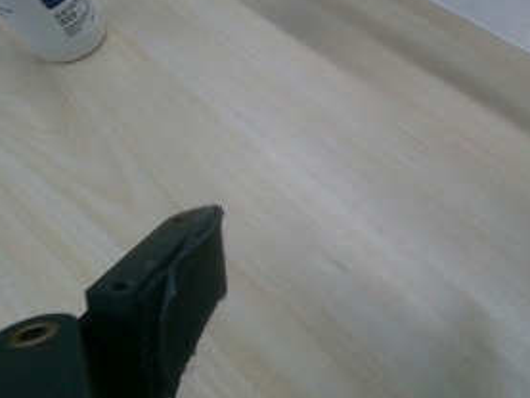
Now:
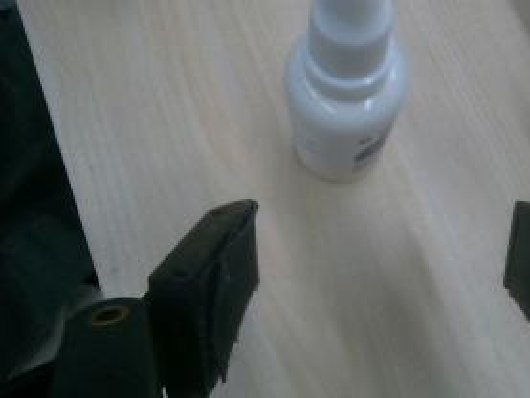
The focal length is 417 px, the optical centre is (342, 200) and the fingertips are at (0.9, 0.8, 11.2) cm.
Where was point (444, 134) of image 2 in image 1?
[155, 9]
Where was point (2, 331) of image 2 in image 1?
out of view
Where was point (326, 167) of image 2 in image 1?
[44, 42]
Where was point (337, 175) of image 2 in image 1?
[63, 49]
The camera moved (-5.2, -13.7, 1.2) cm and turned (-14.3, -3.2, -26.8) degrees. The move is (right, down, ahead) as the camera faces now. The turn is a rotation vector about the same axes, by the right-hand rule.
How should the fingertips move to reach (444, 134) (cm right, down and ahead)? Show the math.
In image 1: (155, 9)
Lens distortion: small
With the camera's turn undone = (155, 9) rotated by (14.3, 3.2, 26.8) degrees = (299, -203)
Parallax in y = -203 - 134 = -337 px
Pixels from centre = -203 - 200 = -403 px
Depth = (focal length * move down - pixels from centre * move ahead) / parallax = (417 * (-13.7) - (-403) * 1.2) / (-337) = (-5712.9 - (-483.6)) / (-337) = -5229.3 / (-337) = 15.5 cm
Right of the camera = (x - centre x) * depth / focal length = (444 - 342) * 15.5 / 417 = 3.8 cm
Down from the camera = (y - centre y) * depth / focal length = (134 - 200) * 15.5 / 417 = -2.5 cm
From the fingertips = (right, down, depth) - fingertips = (3.8, -2.5, 15.5) - (0.9, 0.8, 11.2) = (2.9, -3.3, 4.3) cm
Between the fingers? no
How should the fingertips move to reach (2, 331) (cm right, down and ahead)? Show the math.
In image 1: out of view, so can't triangulate
Depth: about 17.8 cm
Right of the camera: about -14.7 cm
Down from the camera: about 5.7 cm
From the fingertips = (right, down, depth) - fingertips = (-14.7, 5.7, 17.8) - (0.9, 0.8, 11.2) = (-15.6, 4.9, 6.6) cm
Between the fingers? no
